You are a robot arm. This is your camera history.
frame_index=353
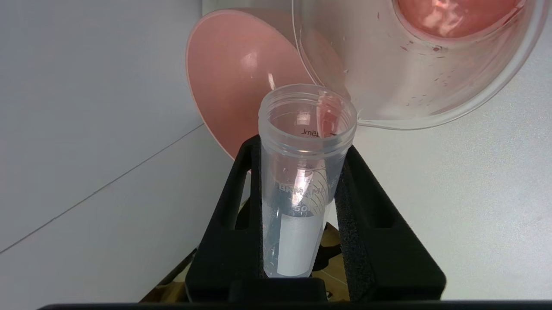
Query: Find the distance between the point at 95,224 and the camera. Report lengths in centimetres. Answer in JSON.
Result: {"result_cm": 38.2}
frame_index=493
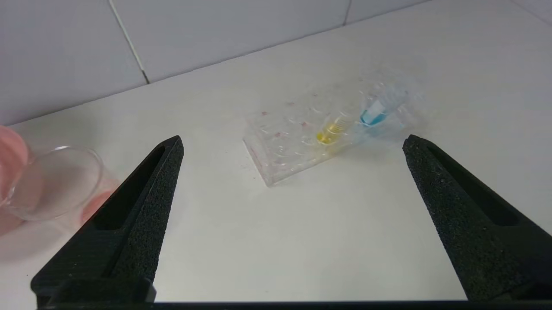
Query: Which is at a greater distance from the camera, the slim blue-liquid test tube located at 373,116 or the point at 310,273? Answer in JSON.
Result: {"result": "slim blue-liquid test tube located at 373,116"}
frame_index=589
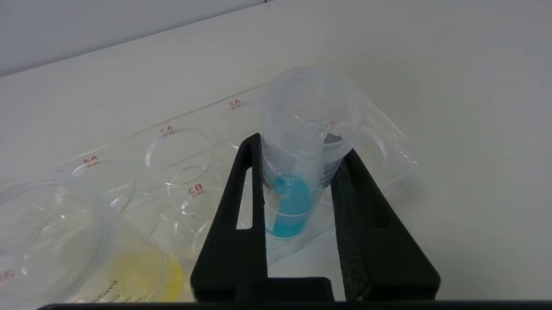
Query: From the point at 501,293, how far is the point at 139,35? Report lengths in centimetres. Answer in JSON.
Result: {"result_cm": 37.6}
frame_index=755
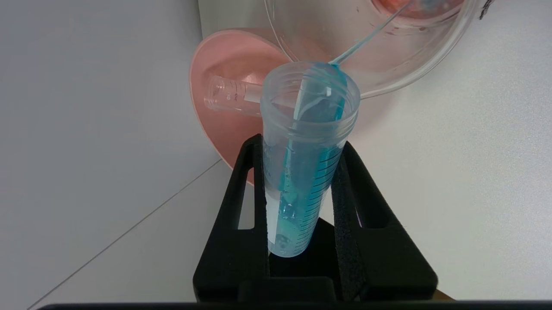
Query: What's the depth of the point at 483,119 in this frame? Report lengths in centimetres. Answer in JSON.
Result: {"result_cm": 19.2}
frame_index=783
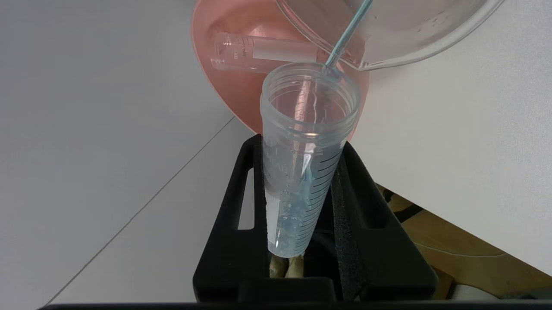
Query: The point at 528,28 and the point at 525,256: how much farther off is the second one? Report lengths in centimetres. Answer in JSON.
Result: {"result_cm": 12.8}
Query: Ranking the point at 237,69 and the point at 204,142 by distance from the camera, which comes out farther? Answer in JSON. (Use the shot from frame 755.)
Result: {"result": "point at 204,142"}
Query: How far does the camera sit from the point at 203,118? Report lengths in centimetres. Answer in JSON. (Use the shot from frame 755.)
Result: {"result_cm": 27.4}
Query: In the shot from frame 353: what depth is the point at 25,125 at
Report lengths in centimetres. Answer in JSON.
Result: {"result_cm": 23.2}
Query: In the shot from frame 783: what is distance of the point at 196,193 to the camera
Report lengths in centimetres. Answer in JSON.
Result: {"result_cm": 45.6}
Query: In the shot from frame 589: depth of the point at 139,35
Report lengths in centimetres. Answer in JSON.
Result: {"result_cm": 29.2}
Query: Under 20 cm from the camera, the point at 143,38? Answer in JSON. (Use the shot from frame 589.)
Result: {"result": false}
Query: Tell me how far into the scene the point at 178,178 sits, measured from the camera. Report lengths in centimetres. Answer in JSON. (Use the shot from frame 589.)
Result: {"result_cm": 20.4}
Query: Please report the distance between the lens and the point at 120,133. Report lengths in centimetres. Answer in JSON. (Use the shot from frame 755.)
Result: {"result_cm": 28.9}
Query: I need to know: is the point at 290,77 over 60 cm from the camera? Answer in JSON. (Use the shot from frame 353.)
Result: {"result": false}
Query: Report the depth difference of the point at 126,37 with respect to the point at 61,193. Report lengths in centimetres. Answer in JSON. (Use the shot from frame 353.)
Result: {"result_cm": -5.2}
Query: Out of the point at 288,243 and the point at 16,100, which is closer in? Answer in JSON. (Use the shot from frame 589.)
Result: {"result": "point at 288,243"}
